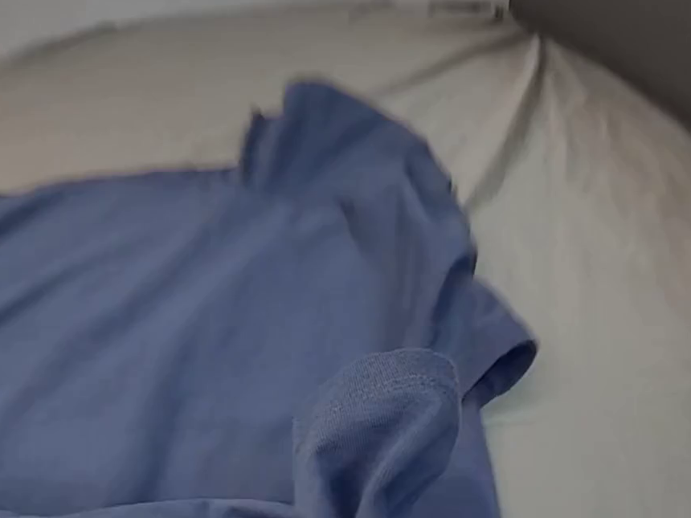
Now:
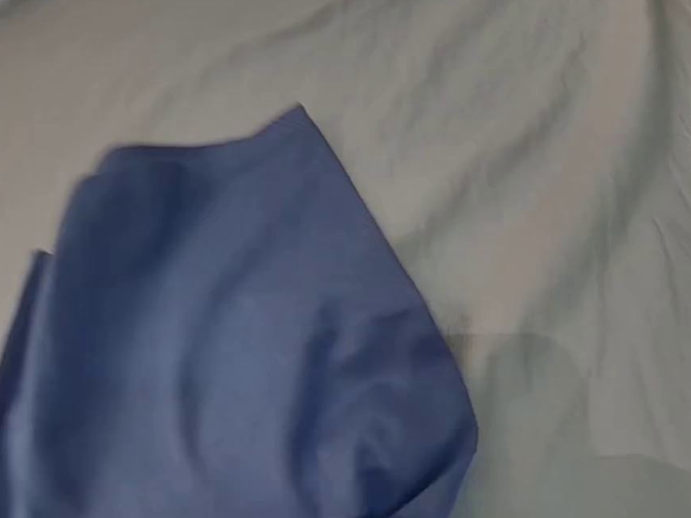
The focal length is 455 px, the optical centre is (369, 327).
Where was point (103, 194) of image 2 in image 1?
[164, 183]
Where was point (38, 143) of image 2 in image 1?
[97, 153]
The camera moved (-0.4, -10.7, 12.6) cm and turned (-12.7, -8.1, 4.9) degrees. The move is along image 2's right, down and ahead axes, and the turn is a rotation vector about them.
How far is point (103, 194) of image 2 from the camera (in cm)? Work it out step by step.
Match in image 1: (164, 183)
Lens distortion: too large to triangulate
Depth by eye ≈ 17.8 cm
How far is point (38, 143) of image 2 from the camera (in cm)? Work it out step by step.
Match in image 1: (97, 153)
Lens distortion: too large to triangulate
Depth by eye ≈ 24.7 cm
